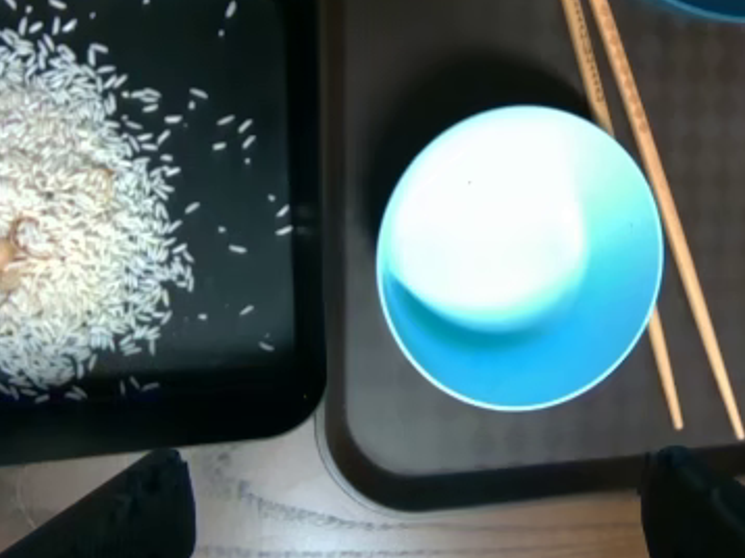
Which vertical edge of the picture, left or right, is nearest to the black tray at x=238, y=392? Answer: Left
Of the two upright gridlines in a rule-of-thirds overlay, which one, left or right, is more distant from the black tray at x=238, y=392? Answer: Right
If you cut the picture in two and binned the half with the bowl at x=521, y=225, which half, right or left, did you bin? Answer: Right
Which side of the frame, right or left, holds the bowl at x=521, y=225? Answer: Right
